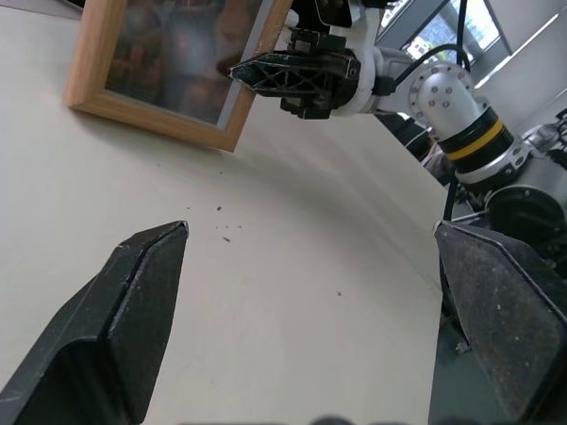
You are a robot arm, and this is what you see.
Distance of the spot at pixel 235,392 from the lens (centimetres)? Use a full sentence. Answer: As far as I can tell, the spot at pixel 235,392 is 17.1 cm from the camera.
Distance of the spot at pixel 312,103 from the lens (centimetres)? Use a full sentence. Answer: As far as I can tell, the spot at pixel 312,103 is 30.6 cm from the camera.
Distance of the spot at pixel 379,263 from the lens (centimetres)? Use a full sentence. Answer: As far as I can tell, the spot at pixel 379,263 is 34.5 cm from the camera.
